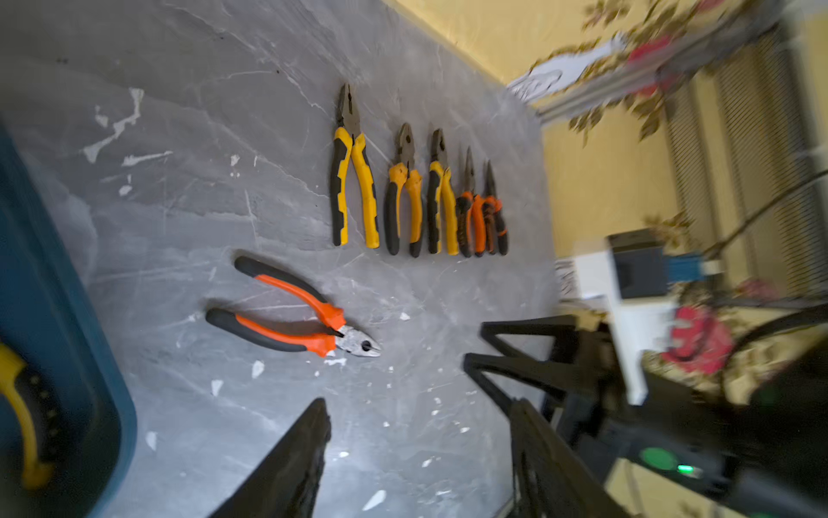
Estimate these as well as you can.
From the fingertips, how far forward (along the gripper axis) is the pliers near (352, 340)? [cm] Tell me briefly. About 16.6 cm, forward only.
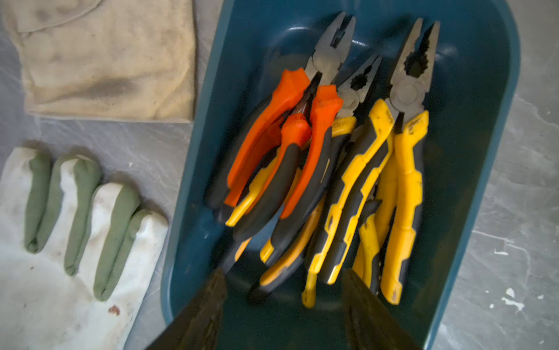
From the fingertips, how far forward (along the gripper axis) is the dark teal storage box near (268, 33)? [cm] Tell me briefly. About 11.5 cm, forward only.
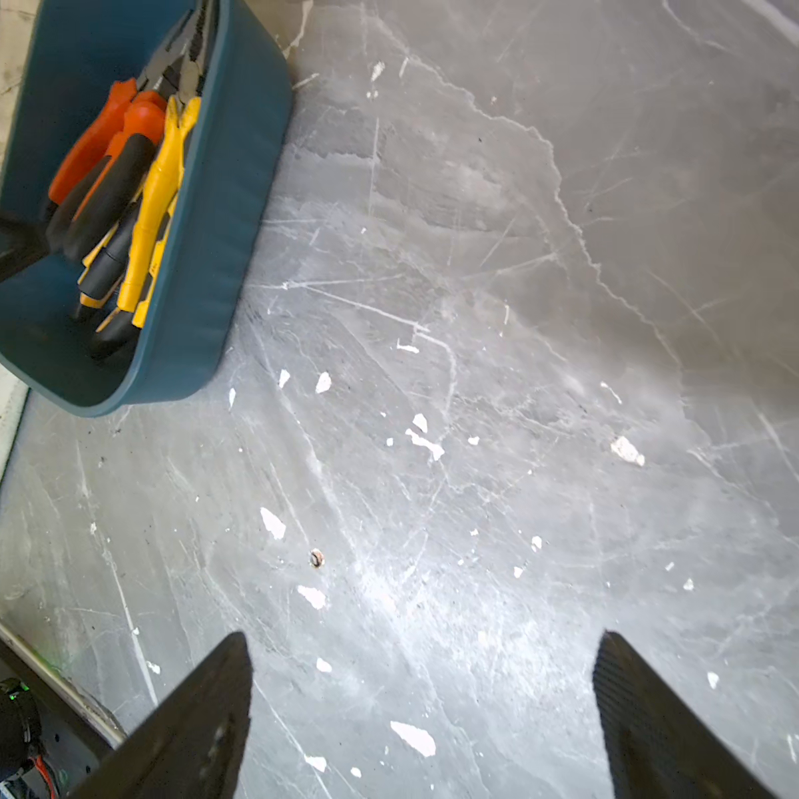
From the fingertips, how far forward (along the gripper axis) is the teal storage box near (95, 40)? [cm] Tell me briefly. About 28.1 cm, forward only.
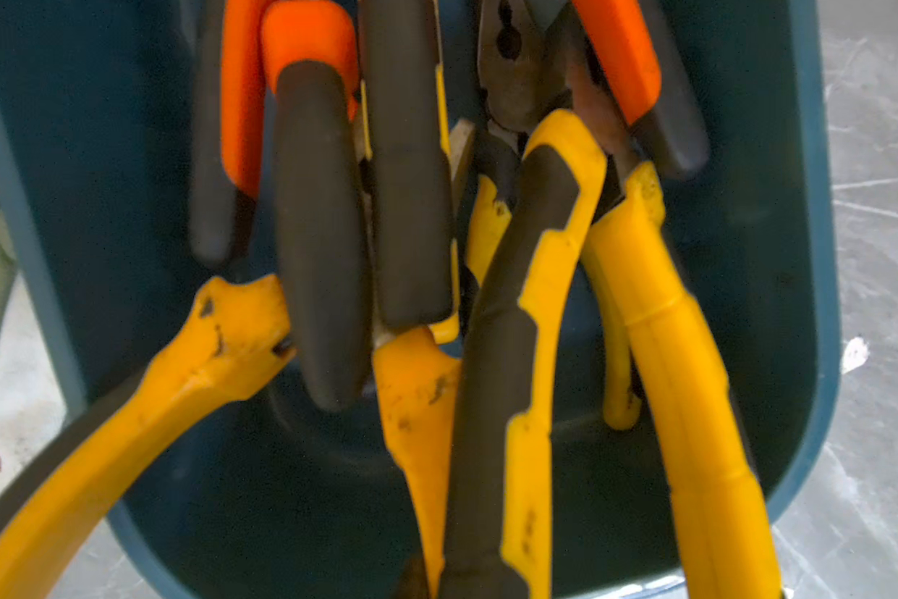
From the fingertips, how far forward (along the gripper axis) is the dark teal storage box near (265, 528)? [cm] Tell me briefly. About 3.2 cm, forward only.
